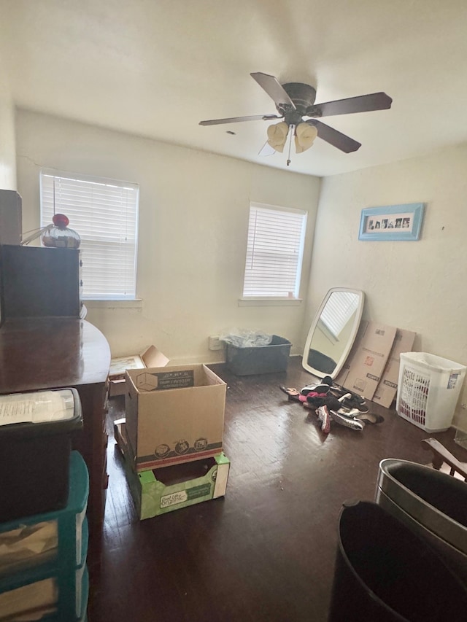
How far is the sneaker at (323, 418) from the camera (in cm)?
277.7
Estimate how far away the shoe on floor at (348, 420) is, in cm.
279.9
